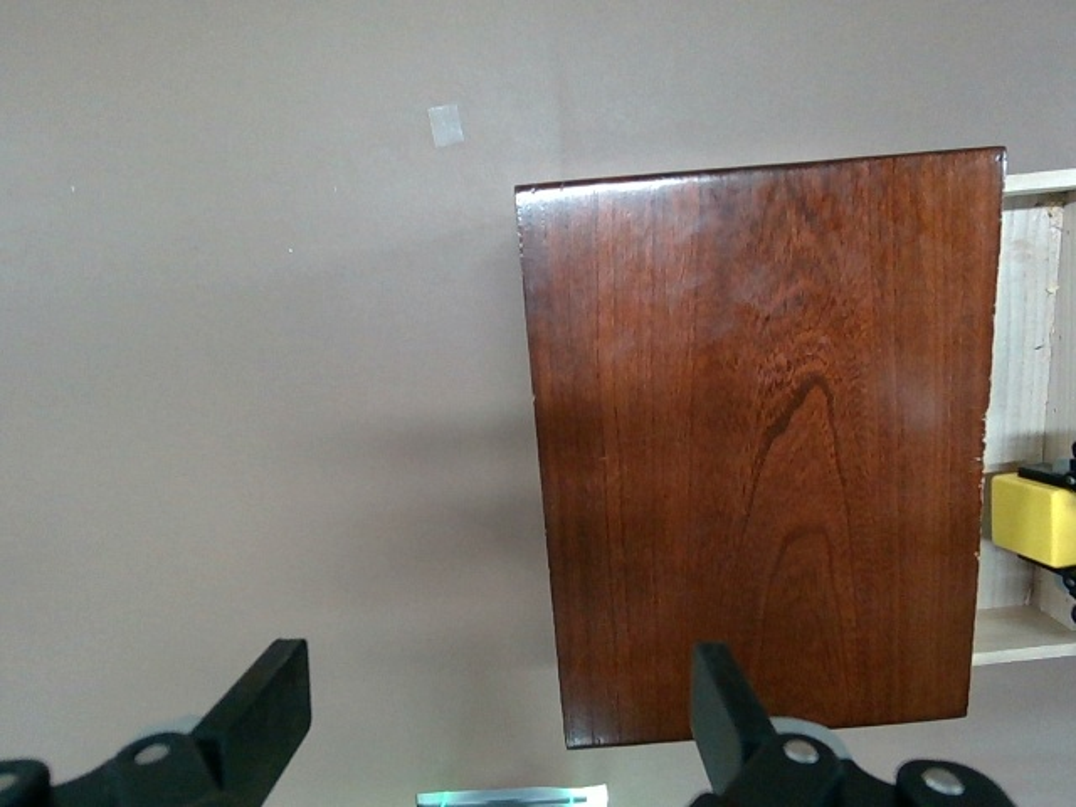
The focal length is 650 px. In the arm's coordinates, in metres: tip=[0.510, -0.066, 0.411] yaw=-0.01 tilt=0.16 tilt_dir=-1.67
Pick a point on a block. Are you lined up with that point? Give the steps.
Block: at (1033, 516)
Spot straight below the gripper: (537, 365)
Offset right in the image ≈ 0.330 m
Offset up in the image ≈ -0.078 m
Image right, in the arm's axes = (cos(yaw), sin(yaw)) = (cos(-0.01), sin(-0.01)) = (1.000, -0.010)
Image up, in the arm's axes = (-sin(yaw), cos(yaw)) = (0.010, 1.000)
Move = offset right × image right + offset up × image up = 0.330 × (1.000, -0.010) + (-0.078) × (0.010, 1.000) = (0.329, -0.081) m
Goal = tip + move = (0.510, -0.066) + (0.329, -0.081) = (0.839, -0.147) m
Length of the move = √(0.329² + (-0.081)²) = 0.339 m
Lined up (within 0.02 m)? 0.339 ≥ 0.02, so no
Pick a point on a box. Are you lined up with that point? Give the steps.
Box: at (765, 437)
Spot straight below the gripper: (537, 365)
Offset right in the image ≈ 0.133 m
Offset up in the image ≈ -0.007 m
Image right, in the arm's axes = (cos(yaw), sin(yaw)) = (cos(-0.01), sin(-0.01)) = (1.000, -0.010)
Image up, in the arm's axes = (-sin(yaw), cos(yaw)) = (0.010, 1.000)
Move = offset right × image right + offset up × image up = 0.133 × (1.000, -0.010) + (-0.007) × (0.010, 1.000) = (0.133, -0.008) m
Goal = tip + move = (0.510, -0.066) + (0.133, -0.008) = (0.643, -0.074) m
Length of the move = √(0.133² + (-0.008)²) = 0.133 m
Lined up (within 0.02 m)? 0.133 ≥ 0.02, so no
